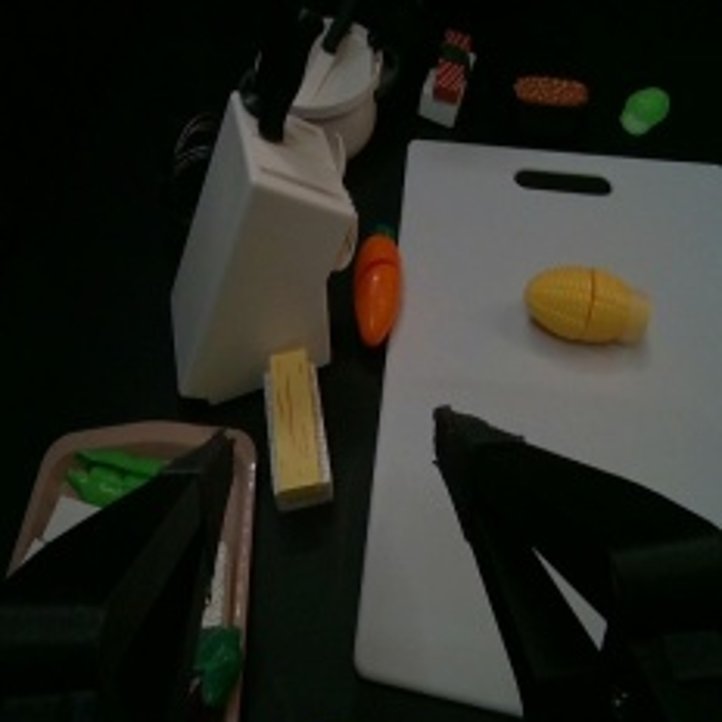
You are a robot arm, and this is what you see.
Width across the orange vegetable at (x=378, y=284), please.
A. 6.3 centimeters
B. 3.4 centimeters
B

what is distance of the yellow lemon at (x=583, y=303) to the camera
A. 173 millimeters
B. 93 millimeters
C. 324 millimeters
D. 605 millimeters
C

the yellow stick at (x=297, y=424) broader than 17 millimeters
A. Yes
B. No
A

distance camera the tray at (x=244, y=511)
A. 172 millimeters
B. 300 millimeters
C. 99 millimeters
B

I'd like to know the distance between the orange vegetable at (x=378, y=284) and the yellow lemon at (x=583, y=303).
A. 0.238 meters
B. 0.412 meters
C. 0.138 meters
C

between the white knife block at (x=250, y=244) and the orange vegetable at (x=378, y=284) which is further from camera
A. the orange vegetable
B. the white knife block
A

